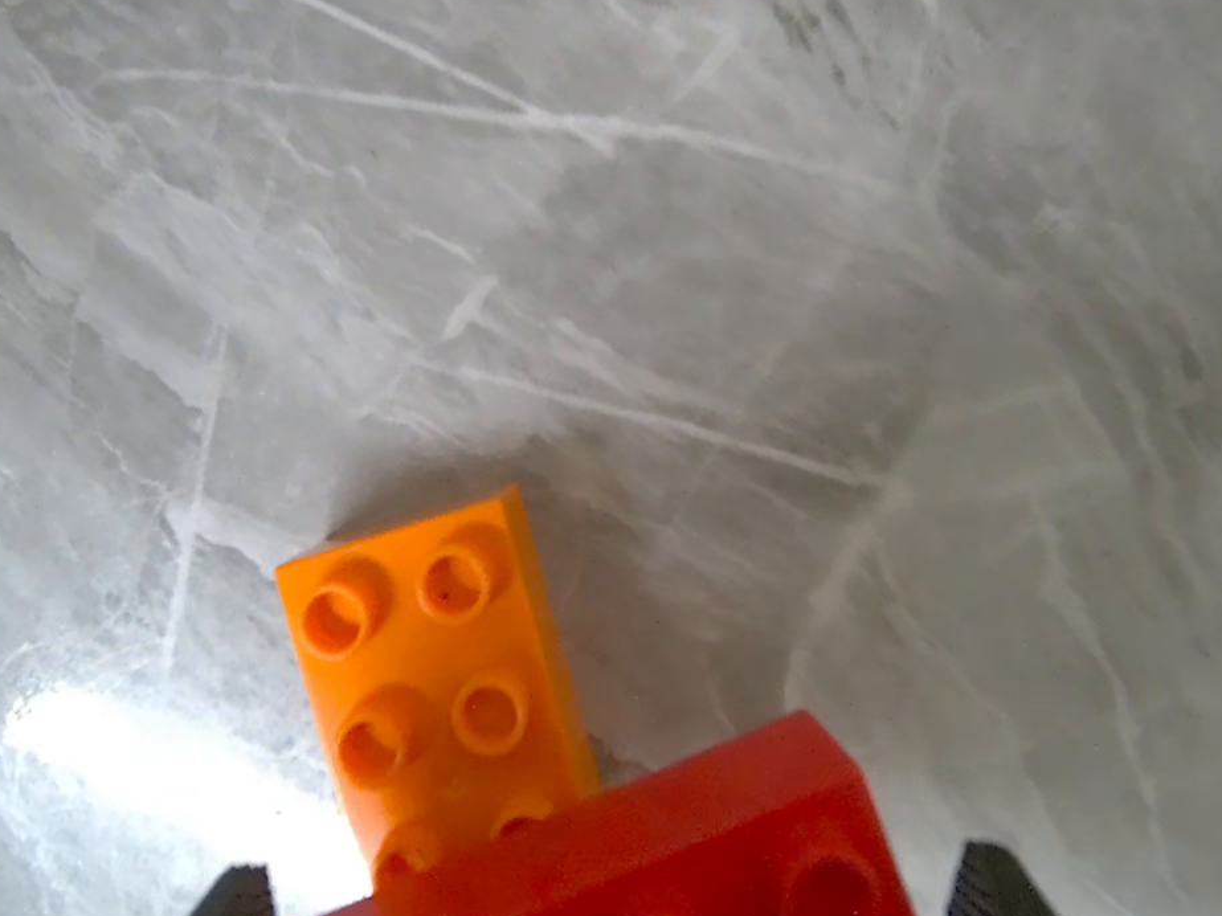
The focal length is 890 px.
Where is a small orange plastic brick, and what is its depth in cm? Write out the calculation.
Pixel: (434, 666)
Endpoints: (318, 727), (559, 649)
Size in pixels = √((559 - 318)² + (727 - 649)²) = 253 px
True size ≈ 3.3 cm
Distance = focal length · true size / size in pixels = 890 · 3.3 / 253 = 11.6 cm
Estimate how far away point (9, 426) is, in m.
0.140
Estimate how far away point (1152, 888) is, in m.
0.128
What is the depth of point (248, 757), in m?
0.139
